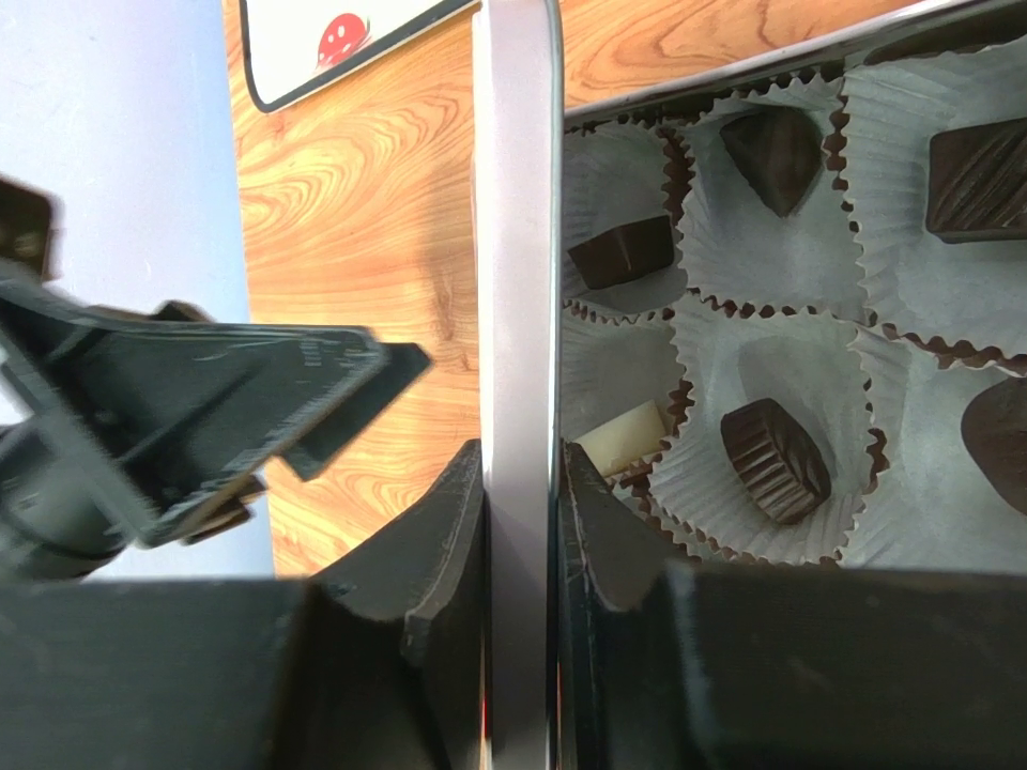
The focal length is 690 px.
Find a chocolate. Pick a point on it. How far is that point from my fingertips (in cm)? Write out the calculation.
Where the fingertips would meet: pixel (517, 462), depth ≈ 14.9 cm
Chocolate: pixel (769, 445), depth ≈ 21.8 cm
Forward = object depth - fingertip depth = 21.8 - 14.9 = 6.9 cm
Right of the fingertips ≈ 7.9 cm
Down from the fingertips ≈ 0.3 cm
Straight-line distance = √(forward² + right² + down²) = √(6.9² + 7.9² + 0.3²) = 10.5 cm
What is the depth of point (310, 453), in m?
0.290
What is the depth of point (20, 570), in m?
0.233
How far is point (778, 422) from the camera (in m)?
0.217
